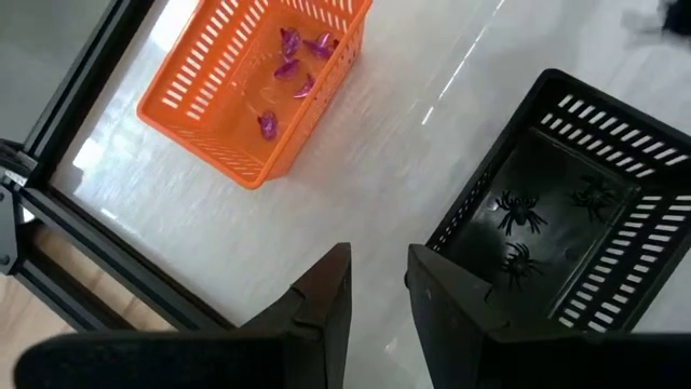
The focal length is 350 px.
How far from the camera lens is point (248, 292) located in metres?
0.281

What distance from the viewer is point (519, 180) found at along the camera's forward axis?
0.247m

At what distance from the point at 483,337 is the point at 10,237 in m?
0.396

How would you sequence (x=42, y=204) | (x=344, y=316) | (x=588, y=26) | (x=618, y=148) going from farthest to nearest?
(x=42, y=204) → (x=588, y=26) → (x=618, y=148) → (x=344, y=316)

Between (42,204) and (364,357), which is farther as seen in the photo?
(42,204)

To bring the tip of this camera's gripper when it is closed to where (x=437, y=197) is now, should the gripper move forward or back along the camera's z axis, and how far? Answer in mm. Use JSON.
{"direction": "forward", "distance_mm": 151}

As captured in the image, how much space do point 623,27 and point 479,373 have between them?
0.297 m

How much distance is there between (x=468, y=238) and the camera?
250 mm

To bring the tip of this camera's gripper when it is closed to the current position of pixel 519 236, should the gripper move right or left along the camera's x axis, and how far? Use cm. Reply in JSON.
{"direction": "right", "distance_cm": 11.0}

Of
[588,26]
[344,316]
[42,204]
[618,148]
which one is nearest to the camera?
[344,316]

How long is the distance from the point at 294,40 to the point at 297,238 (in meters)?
0.163

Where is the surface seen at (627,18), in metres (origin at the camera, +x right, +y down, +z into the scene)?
(0.200, -0.128, 0.247)

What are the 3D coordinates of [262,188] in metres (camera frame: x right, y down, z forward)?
(-0.070, -0.008, 0.287)

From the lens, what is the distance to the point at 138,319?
0.292 meters

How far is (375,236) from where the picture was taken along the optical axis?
10.50 inches

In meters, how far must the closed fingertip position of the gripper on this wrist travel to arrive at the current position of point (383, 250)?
0.157

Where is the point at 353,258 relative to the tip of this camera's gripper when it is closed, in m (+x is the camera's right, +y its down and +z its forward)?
(-0.006, 0.027, 0.159)

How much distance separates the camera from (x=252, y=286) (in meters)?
0.281

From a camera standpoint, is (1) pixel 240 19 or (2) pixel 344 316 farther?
(1) pixel 240 19

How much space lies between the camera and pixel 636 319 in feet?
0.595

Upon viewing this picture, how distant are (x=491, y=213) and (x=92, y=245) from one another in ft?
1.056

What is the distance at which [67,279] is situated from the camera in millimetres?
302

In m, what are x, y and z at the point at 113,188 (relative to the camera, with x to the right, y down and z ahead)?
(-0.212, -0.009, 0.313)

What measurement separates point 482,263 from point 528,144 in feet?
0.298

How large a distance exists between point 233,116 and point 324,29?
0.339 ft

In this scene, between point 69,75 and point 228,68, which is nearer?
point 228,68

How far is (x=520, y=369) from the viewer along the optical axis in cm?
4.9
